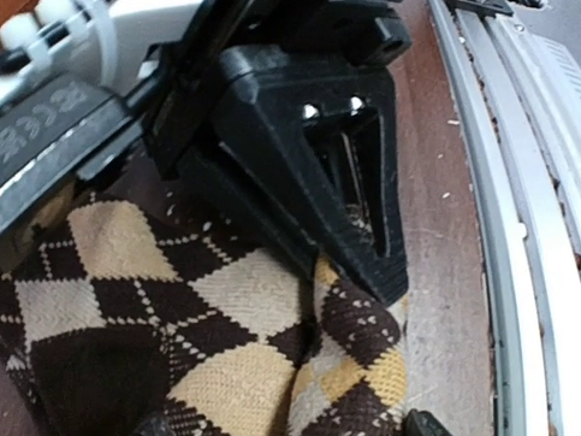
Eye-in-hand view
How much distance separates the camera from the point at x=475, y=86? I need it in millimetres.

238 mm

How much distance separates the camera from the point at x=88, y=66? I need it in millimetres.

87 mm

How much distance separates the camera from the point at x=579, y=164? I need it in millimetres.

198 mm

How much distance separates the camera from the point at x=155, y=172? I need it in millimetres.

178 mm

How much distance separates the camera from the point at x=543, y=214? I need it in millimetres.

175 mm

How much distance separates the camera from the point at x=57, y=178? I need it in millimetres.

75 mm

